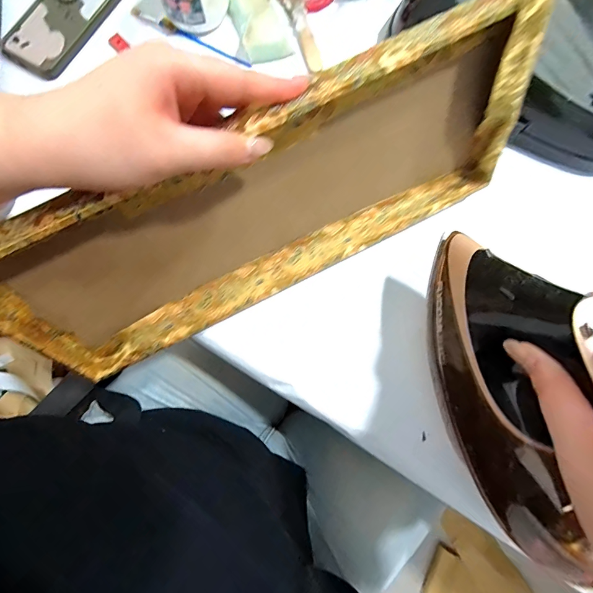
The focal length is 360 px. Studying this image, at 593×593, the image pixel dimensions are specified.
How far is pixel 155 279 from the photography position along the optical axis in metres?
0.303

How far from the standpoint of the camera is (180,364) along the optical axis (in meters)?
0.502

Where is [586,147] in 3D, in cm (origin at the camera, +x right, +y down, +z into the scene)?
(29.7, -15.6, 38.3)

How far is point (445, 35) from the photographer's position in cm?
22.6

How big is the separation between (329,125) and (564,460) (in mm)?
247

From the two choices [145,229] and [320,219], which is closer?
[145,229]

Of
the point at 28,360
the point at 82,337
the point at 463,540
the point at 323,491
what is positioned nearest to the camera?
the point at 82,337

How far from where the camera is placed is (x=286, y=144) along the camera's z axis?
0.846ft

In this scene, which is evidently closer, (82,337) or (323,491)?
(82,337)

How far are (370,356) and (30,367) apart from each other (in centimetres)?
65.2

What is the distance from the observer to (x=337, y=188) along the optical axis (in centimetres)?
31.2

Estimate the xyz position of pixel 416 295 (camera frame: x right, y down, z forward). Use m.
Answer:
(0.119, -0.002, 0.373)

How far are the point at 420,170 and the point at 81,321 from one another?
33.9 centimetres

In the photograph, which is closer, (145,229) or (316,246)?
(145,229)

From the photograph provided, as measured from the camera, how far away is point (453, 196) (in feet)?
1.208

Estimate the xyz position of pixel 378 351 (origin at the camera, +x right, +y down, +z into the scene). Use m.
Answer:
(0.081, 0.054, 0.373)

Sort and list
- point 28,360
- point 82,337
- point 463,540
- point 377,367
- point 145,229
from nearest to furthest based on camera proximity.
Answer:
point 145,229, point 82,337, point 377,367, point 28,360, point 463,540

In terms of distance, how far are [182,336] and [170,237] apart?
0.108 meters

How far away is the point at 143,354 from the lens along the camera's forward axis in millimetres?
335

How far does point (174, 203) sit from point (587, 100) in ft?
1.491

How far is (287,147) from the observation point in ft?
0.854

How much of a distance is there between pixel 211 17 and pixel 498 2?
30.8 cm

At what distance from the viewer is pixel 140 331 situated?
32.8 cm
